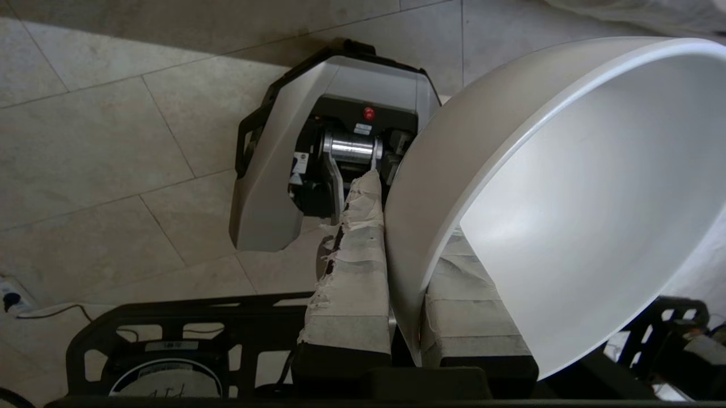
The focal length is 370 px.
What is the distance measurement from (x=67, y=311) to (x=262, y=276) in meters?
0.706

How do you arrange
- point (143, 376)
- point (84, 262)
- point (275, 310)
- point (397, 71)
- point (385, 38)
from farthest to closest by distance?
1. point (84, 262)
2. point (385, 38)
3. point (397, 71)
4. point (275, 310)
5. point (143, 376)

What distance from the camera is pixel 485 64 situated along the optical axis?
3.842ft

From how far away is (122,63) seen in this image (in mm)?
953

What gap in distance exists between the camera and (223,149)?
1.148 metres

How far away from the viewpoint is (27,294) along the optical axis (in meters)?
1.274

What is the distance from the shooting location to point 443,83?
117.3 centimetres

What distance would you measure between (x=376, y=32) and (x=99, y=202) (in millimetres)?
997

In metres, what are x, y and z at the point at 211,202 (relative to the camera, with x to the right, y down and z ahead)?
(-0.506, -0.020, 1.246)

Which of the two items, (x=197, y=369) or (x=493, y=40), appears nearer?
(x=197, y=369)

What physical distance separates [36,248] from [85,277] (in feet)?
0.572

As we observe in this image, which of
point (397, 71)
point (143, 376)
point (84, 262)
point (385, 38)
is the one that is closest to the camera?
point (143, 376)

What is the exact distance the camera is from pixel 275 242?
108.7cm

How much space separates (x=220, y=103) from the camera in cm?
106.4

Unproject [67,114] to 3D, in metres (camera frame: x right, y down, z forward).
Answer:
(-0.795, -0.252, 0.995)

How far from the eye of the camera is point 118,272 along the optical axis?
1.320m

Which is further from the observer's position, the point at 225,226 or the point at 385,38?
the point at 225,226

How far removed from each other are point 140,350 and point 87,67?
94.7cm

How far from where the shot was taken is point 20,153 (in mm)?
1028

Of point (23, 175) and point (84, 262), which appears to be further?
point (84, 262)

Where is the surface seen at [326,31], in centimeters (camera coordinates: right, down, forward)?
(-9.5, -48.5, 101.3)

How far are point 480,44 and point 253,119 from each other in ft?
2.383

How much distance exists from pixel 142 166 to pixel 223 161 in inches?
9.37
